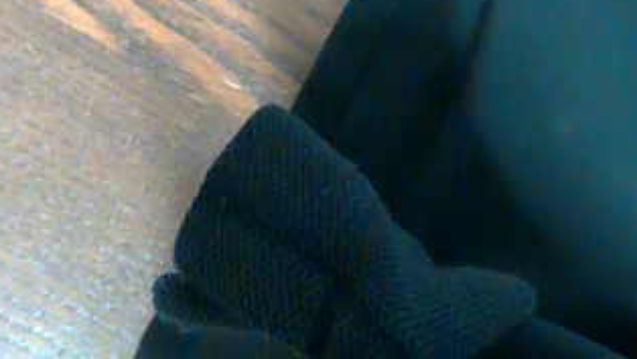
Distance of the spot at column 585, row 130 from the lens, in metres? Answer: ~0.242 m
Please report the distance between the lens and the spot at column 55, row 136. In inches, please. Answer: ~8.0 in
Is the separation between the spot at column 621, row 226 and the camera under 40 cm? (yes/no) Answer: Yes
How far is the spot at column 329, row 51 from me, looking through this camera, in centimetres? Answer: ~22.9 cm
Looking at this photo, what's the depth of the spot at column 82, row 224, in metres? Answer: ~0.199 m
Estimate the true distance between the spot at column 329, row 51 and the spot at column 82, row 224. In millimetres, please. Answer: ~97 mm
